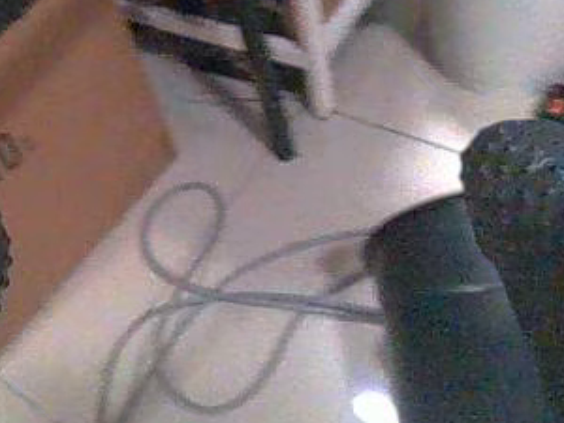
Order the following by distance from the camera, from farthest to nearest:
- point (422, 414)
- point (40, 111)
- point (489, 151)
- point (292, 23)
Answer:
point (292, 23) > point (40, 111) > point (422, 414) > point (489, 151)

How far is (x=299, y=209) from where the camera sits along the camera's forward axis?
97.9 centimetres

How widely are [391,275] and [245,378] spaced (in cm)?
24.9

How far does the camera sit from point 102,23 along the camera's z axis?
817mm

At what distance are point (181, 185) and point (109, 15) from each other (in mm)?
282

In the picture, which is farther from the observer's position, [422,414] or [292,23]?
[292,23]

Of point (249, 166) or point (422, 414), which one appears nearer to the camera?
point (422, 414)

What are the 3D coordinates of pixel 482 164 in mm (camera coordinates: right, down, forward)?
(24, -6, 98)

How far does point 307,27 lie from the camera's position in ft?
3.020

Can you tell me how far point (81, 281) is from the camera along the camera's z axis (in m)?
0.968

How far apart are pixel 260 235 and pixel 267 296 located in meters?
0.085

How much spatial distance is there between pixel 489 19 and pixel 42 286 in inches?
24.50

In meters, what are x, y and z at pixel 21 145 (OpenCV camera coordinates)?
(-0.278, -0.070, 0.792)

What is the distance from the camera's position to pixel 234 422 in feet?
2.759

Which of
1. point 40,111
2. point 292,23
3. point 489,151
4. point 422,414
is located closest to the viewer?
point 489,151

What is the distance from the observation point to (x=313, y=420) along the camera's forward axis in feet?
2.725

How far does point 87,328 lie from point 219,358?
173mm

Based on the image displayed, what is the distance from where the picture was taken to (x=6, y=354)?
3.028 feet

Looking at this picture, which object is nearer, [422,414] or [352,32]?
[422,414]

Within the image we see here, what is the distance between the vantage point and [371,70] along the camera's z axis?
3.591 feet

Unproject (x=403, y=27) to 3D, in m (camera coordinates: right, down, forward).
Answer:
(0.175, -0.269, 1.129)

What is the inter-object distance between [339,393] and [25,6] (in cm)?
51.4

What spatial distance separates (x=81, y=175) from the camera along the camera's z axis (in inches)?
35.47
